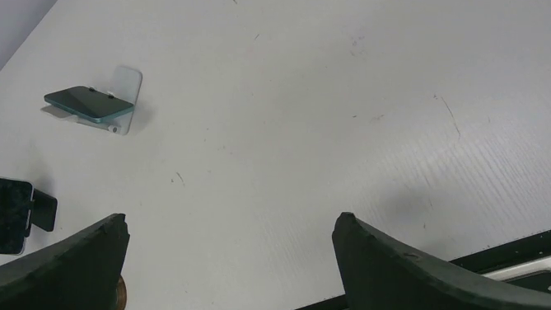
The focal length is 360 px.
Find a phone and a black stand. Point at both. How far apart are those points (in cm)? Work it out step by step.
Phone: pixel (9, 204), depth ≈ 65.3 cm
Black stand: pixel (43, 207), depth ≈ 71.5 cm
Difference across the image ≈ 3.1 cm
Depth difference = 71.5 - 65.3 = 6.2 cm
Straight-line distance = sqrt(difference across the image^2 + depth difference^2) = sqrt(3.1^2 + 6.2^2) = 6.9 cm
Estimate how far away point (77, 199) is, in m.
0.678
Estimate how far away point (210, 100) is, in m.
0.518
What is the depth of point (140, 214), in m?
0.590
